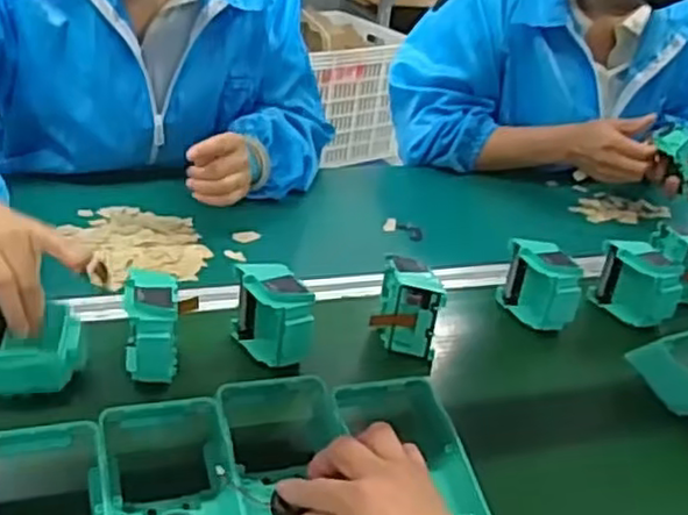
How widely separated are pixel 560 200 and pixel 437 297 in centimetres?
51.8

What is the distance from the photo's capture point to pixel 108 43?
0.890 meters

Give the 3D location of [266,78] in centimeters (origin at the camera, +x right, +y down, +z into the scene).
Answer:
(-10.1, -23.2, 101.4)

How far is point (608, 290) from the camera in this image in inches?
32.91

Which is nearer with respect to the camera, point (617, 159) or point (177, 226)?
point (177, 226)

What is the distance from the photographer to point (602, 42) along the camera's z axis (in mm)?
1151

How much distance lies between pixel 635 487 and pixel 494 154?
64.9cm

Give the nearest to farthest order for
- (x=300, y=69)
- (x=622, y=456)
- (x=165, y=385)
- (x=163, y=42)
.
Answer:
(x=622, y=456)
(x=165, y=385)
(x=163, y=42)
(x=300, y=69)

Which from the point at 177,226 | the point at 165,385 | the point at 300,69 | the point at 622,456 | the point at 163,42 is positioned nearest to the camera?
the point at 622,456

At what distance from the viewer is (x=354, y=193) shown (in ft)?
3.768

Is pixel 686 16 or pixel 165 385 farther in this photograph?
pixel 686 16

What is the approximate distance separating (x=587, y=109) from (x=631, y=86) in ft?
0.255

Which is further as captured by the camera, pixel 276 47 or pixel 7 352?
pixel 276 47

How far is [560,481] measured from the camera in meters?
0.570

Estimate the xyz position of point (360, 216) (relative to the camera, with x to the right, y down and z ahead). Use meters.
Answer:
(0.024, -0.059, 1.134)

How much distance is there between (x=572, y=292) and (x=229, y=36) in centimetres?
51.5

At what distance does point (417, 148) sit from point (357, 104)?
1566 millimetres

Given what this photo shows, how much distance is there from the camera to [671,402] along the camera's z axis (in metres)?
0.683

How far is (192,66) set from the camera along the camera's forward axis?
940mm

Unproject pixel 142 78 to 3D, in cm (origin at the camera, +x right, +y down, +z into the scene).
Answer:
(-23.5, -20.9, 91.4)

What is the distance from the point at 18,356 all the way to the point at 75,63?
0.426 metres

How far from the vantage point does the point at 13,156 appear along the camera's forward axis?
0.957 metres

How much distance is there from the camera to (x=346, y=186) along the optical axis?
1.148 meters
